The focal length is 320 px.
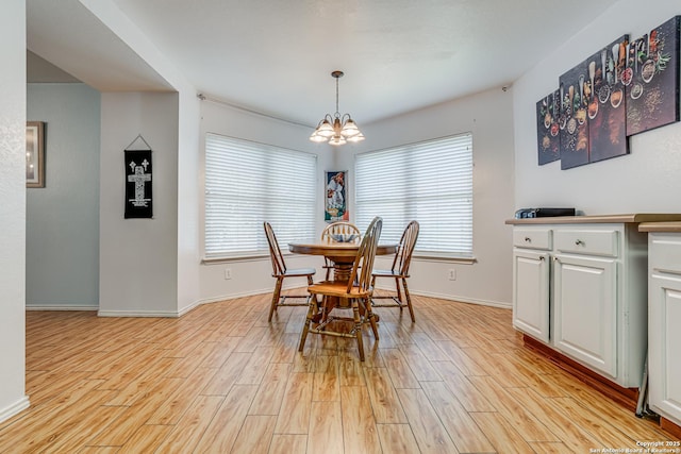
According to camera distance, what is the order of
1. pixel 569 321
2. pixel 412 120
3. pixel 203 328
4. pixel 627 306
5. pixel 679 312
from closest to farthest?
pixel 679 312
pixel 627 306
pixel 569 321
pixel 203 328
pixel 412 120

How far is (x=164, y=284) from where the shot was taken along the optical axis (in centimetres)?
319

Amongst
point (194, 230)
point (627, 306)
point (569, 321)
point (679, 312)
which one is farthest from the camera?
point (194, 230)

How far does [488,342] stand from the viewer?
246 cm

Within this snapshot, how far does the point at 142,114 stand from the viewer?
3.20 m

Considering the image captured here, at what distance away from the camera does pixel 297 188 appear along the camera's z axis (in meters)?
4.71

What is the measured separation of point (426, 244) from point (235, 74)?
9.74ft

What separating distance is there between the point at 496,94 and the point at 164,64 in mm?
3428

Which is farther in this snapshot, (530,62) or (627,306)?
(530,62)

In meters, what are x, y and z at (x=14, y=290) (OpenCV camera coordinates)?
(-1.57, 0.31, 1.53)

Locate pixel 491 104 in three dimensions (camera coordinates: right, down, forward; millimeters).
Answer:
(1713, -1392, 3609)

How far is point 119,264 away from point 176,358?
63.3 inches

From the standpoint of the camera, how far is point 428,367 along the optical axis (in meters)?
2.02

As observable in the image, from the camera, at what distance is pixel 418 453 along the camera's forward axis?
123 cm

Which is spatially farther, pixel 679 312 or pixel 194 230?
pixel 194 230

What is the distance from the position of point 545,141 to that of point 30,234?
211 inches

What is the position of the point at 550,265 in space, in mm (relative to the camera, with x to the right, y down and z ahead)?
(1330, 242, 2008)

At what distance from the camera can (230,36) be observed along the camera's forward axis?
257cm

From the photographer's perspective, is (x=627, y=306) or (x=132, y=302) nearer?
(x=627, y=306)

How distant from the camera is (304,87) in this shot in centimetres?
347

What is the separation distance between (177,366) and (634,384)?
8.22 ft

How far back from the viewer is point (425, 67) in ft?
10.0

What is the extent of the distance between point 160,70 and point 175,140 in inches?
25.9
